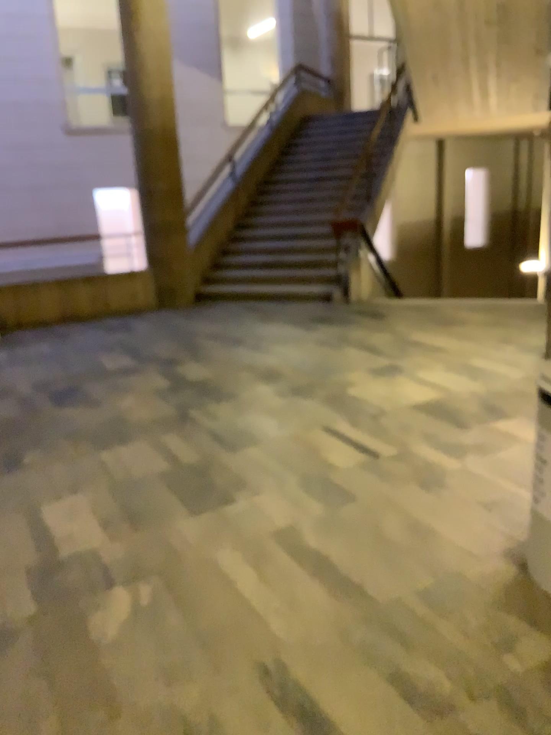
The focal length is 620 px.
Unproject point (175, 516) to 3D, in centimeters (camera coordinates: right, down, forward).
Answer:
(-43, 68, 268)

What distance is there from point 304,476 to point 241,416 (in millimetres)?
909

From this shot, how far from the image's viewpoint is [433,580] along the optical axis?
2.16m

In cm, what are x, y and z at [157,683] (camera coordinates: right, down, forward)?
(-33, 91, 176)

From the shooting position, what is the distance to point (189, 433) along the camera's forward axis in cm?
357

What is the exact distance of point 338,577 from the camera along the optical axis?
7.25ft

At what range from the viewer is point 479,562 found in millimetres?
2246

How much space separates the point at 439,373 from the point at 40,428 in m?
2.69

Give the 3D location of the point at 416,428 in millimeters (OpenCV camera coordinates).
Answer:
(793, 382, 3486)

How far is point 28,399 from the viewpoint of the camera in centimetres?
432

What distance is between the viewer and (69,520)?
270cm

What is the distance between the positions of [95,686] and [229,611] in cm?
47

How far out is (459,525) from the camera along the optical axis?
249cm

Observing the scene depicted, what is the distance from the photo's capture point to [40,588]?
2229 mm

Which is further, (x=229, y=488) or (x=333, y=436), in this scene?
(x=333, y=436)

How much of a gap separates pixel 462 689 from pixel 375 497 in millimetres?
1099

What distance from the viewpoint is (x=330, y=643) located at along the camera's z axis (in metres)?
1.89

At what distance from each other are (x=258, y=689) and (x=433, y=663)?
0.51 m

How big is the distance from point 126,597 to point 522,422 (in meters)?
2.36
